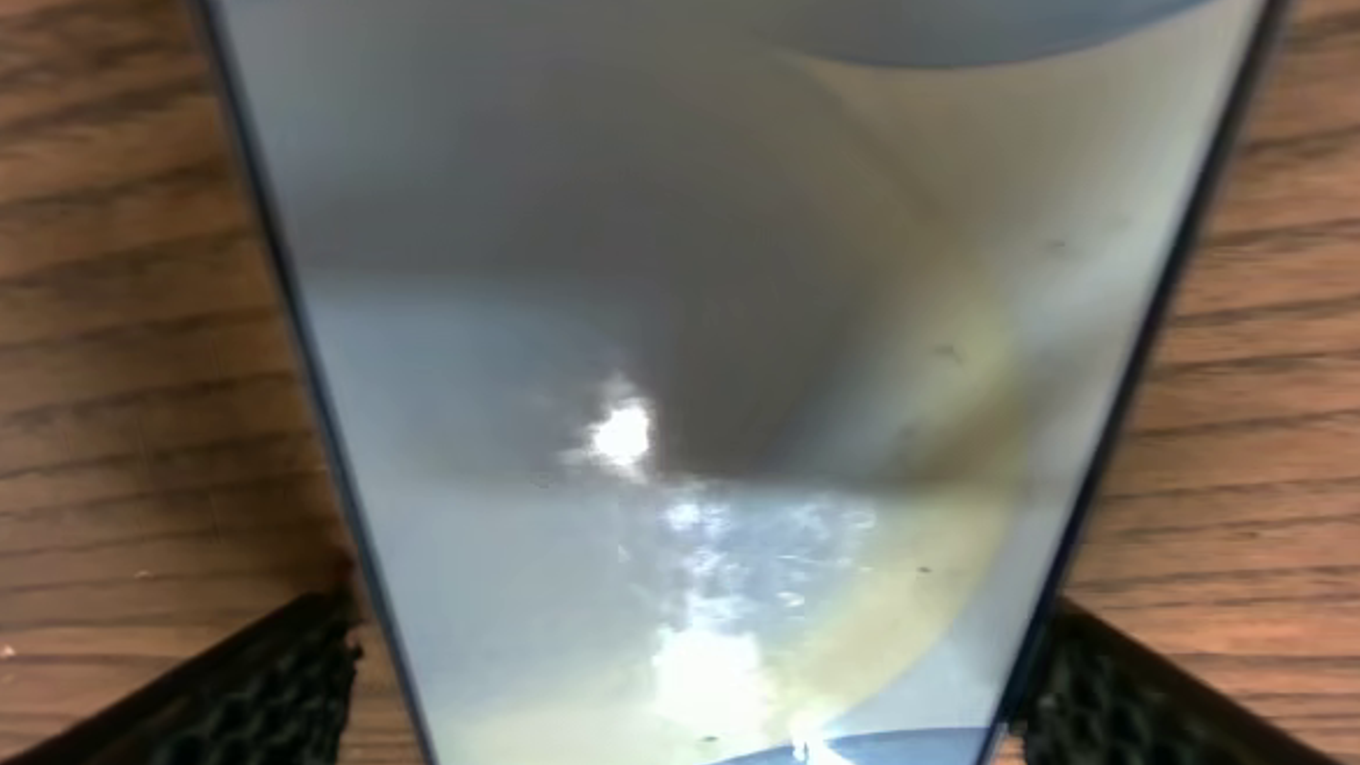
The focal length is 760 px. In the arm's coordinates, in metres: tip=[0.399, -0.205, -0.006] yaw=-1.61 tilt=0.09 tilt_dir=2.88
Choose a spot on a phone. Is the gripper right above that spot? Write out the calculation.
Phone: pixel (731, 215)
Spot straight below the gripper: (650, 636)
Gap right in the picture ≈ 0.007 m
Gap up in the picture ≈ 0.055 m
Picture right, in the arm's axes = (cos(yaw), sin(yaw)) = (cos(-1.61), sin(-1.61)) = (-0.039, -0.999)
Picture up, in the arm's axes = (-sin(yaw), cos(yaw)) = (0.999, -0.039)
Move = gap right · picture right + gap up · picture up = 0.007 · (-0.039, -0.999) + 0.055 · (0.999, -0.039) = (0.055, -0.009) m
New position = tip + move = (0.399, -0.205) + (0.055, -0.009) = (0.454, -0.214) m
Distance to move = √(0.055² + (-0.009)²) = 0.056 m
Lined up (within 0.02 m)? 0.056 ≥ 0.02, so no
